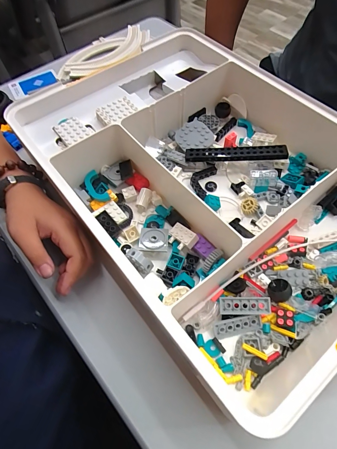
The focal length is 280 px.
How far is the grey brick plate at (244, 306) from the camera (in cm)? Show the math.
Edge pixels: (219, 306), (270, 306)
True size: about 5.0 cm
Size in pixels = 270 - 219 = 51 px
Distance = focal length * true size / size in pixels = 280 * 5.0 / 51 = 27.5 cm
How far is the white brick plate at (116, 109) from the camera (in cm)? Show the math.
Edge pixels: (98, 120), (134, 103)
True size: about 4.9 cm
Size in pixels = sqrt((134 - 98)^2 + (120 - 103)^2) = 40 px
Distance = focal length * true size / size in pixels = 280 * 4.9 / 40 = 34.3 cm
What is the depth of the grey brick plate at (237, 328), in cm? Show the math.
Edge pixels: (213, 332), (260, 319)
True size: about 4.8 cm
Size in pixels = sqrt((260 - 213)^2 + (332 - 319)^2) = 49 px
Distance = focal length * true size / size in pixels = 280 * 4.8 / 49 = 27.4 cm
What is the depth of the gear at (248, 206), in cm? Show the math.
Edge pixels: (249, 196), (249, 216)
True size: about 2.4 cm
Size in pixels = 216 - 196 = 20 px
Distance = focal length * true size / size in pixels = 280 * 2.4 / 20 = 33.6 cm
